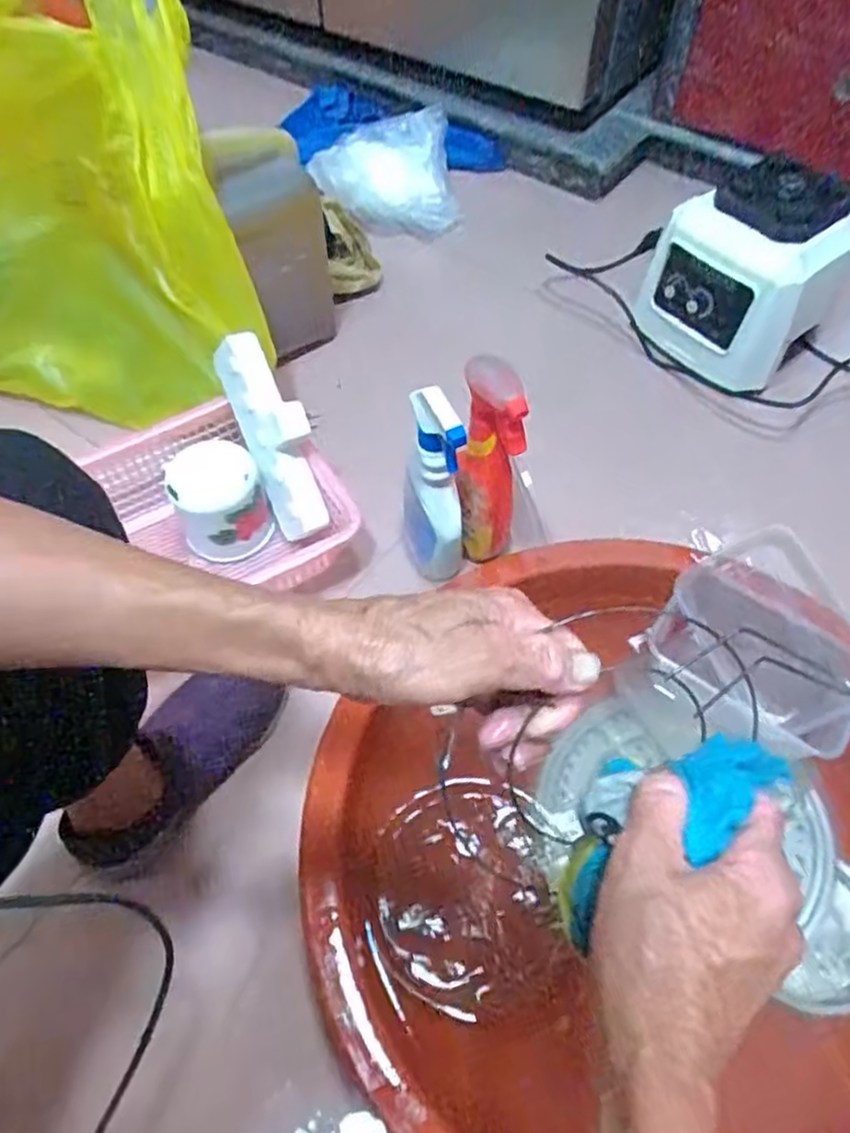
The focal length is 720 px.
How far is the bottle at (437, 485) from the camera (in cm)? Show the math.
Edge pixels: (437, 386), (431, 583)
Physical span ≈ 20.3 cm
Span in the image = √((437 - 431)² + (583 - 386)²) = 197 px
Distance from the camera = focal length × physical span / span in the image = 720 × 20.3 / 197 = 74.2 cm
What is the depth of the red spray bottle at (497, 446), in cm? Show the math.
Edge pixels: (499, 358), (481, 562)
Physical span ≈ 20.5 cm
Span in the image = √((499 - 481)² + (562 - 358)²) = 205 px
Distance from the camera = focal length × physical span / span in the image = 720 × 20.5 / 205 = 72.0 cm
